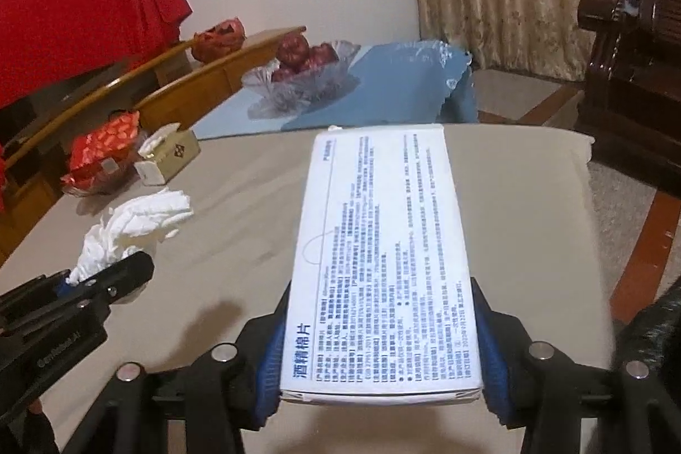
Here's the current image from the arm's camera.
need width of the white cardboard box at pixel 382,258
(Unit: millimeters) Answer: To fit around the white cardboard box at pixel 382,258, the fingers should spread 55mm.
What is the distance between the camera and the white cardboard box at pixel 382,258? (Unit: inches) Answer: The camera sees the white cardboard box at pixel 382,258 at a depth of 4.1in.
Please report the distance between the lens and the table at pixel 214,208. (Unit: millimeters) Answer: The camera sees the table at pixel 214,208 at a depth of 444mm.
